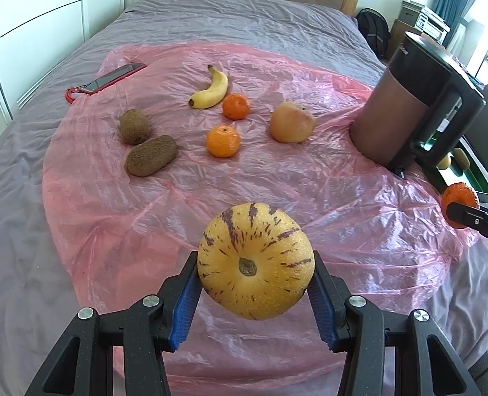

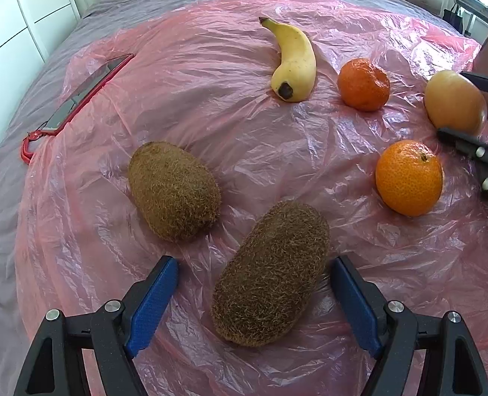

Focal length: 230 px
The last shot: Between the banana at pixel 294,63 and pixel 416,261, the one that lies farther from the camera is the banana at pixel 294,63.
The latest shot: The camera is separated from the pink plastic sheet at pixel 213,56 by 7.4 in.
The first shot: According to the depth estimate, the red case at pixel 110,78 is 16.3 in from the camera.
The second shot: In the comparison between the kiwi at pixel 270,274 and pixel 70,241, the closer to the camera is the kiwi at pixel 270,274.
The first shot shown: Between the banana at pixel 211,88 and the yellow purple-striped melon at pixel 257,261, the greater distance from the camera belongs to the banana.
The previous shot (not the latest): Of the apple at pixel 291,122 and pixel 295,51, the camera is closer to the apple at pixel 291,122.
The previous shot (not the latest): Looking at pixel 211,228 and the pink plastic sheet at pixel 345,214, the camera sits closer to pixel 211,228.
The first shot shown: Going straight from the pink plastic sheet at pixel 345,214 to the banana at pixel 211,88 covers 11.8 in.
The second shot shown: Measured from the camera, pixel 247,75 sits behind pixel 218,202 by 2.0 in.
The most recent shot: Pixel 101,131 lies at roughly 6.1 in from the camera.
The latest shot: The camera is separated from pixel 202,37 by 8.2 in.
